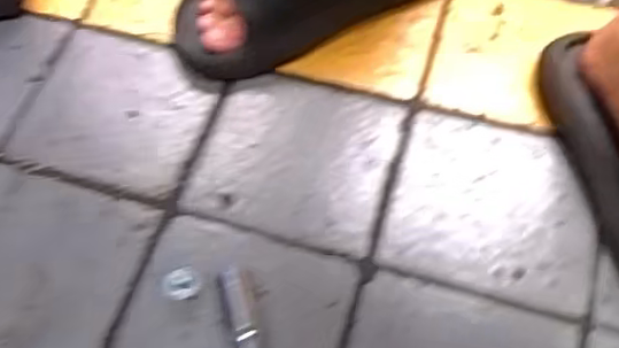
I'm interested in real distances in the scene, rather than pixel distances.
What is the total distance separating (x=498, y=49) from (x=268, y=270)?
0.941 ft

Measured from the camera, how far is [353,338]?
1.606 feet

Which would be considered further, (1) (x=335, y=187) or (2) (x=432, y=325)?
(1) (x=335, y=187)

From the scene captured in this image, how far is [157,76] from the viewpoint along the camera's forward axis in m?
0.612

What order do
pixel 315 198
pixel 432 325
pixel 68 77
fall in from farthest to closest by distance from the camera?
1. pixel 68 77
2. pixel 315 198
3. pixel 432 325

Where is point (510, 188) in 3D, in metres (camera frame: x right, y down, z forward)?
(0.151, 0.013, 0.563)

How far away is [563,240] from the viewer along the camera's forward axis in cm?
54.2

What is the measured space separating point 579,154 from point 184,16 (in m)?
0.341

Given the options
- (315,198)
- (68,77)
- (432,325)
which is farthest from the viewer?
(68,77)

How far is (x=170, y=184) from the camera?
0.557 meters

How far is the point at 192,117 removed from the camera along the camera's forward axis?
23.30 inches

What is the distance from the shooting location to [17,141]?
0.567 metres

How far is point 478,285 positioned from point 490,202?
0.225 feet

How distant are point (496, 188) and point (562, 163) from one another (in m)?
0.058

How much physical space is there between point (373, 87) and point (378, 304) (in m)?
0.199

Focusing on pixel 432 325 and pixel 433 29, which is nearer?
pixel 432 325

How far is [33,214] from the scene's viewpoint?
53.4 cm

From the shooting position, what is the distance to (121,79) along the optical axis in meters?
0.609

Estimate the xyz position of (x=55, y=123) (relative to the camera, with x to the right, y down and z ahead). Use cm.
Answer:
(-20.7, -4.1, 57.8)

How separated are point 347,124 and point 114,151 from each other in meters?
0.189

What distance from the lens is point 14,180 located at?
551 mm

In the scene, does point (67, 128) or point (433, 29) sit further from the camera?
point (433, 29)

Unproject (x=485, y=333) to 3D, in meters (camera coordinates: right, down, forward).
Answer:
(0.119, 0.110, 0.499)
